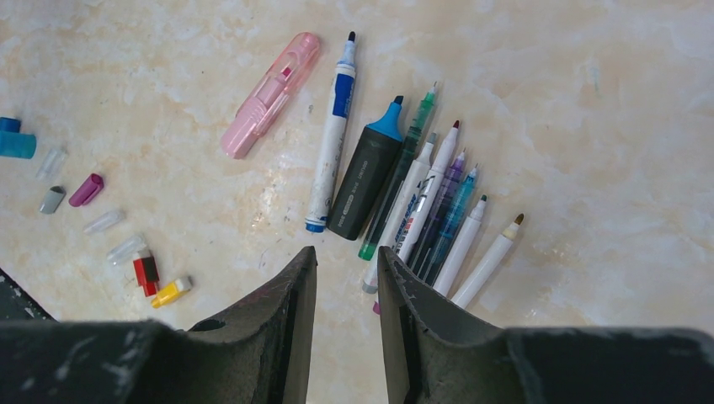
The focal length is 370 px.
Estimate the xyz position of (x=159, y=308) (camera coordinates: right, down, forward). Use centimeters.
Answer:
(-17.6, 9.2, 32.1)

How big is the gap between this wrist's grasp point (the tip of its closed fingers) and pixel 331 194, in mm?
108

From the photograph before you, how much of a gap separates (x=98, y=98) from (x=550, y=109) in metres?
0.392

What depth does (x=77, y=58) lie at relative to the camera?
35.9 centimetres

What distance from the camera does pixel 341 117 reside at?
0.807 feet

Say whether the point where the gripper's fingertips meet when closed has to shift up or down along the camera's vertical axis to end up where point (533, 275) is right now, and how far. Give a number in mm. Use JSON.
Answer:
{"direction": "down", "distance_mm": 22}

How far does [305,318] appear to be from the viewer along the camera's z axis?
0.346ft

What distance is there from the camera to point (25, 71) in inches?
15.28

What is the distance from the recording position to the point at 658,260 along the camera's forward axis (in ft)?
0.635

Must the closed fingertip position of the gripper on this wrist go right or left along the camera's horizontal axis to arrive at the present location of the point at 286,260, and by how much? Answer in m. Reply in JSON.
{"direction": "left", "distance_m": 0.049}

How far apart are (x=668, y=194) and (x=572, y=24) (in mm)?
108

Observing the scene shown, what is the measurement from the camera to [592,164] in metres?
0.204

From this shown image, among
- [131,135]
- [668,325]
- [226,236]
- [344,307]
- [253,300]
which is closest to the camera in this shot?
[253,300]

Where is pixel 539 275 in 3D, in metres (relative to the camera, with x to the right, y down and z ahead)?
(0.108, 0.042, 0.214)

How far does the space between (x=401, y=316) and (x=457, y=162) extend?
0.522 ft

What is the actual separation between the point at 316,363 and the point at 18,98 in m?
0.430

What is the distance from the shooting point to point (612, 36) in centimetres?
20.1

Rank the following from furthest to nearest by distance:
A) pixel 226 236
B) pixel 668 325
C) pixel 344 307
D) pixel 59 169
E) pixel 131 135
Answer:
pixel 59 169 > pixel 131 135 > pixel 226 236 > pixel 344 307 > pixel 668 325

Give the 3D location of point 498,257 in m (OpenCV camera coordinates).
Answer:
(0.084, 0.031, 0.216)

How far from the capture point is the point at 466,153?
0.748 ft

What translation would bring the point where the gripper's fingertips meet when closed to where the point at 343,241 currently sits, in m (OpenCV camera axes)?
(-0.005, 0.005, 0.109)

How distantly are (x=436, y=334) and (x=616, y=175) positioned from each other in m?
0.192

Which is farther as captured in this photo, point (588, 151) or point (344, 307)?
point (344, 307)

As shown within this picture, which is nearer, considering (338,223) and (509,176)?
(509,176)

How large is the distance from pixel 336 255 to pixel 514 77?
16.3 cm

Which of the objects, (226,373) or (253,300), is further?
(253,300)

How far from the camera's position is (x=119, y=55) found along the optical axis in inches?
13.30
